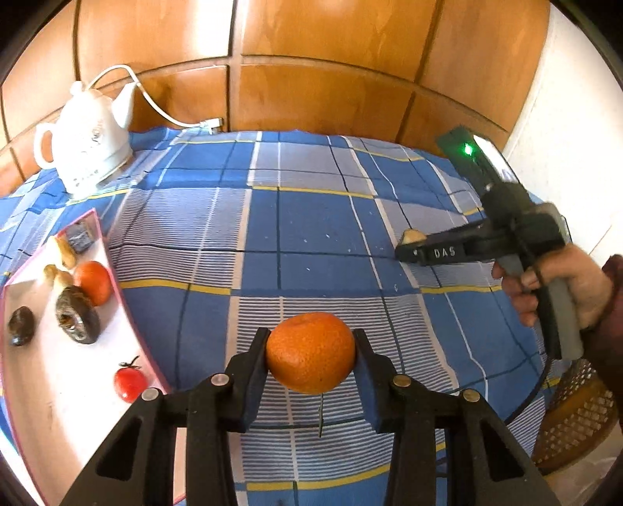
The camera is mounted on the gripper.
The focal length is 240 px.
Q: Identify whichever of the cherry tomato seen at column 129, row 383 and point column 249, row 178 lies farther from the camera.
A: Point column 249, row 178.
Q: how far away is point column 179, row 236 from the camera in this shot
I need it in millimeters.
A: Around 222 millimeters.
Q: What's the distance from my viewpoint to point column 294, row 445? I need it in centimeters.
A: Around 12.5 centimeters.
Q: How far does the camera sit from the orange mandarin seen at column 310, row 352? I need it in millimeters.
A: Around 91 millimeters.
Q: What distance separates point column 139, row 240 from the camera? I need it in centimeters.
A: Around 20.6 centimeters.
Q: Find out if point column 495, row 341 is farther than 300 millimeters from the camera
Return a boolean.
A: False
